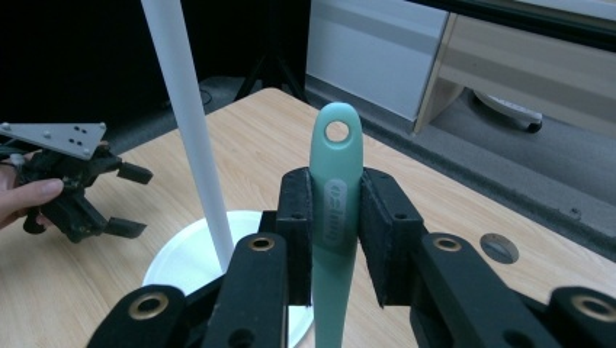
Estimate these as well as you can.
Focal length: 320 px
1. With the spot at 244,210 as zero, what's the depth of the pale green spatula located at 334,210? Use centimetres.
-35.6
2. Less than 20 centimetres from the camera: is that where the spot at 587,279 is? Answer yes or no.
no
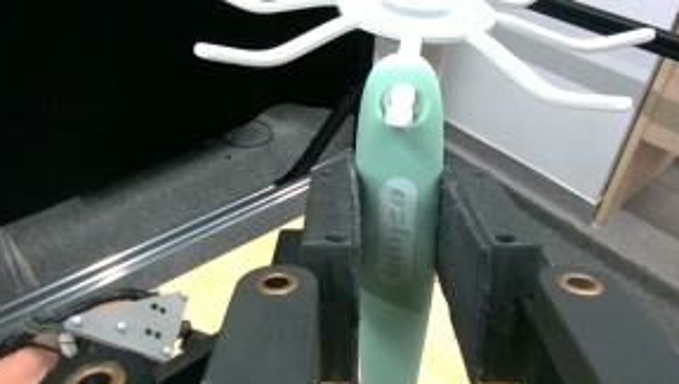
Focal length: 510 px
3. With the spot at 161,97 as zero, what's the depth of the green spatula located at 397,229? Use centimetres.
-135.0
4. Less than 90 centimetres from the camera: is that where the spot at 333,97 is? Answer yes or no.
no
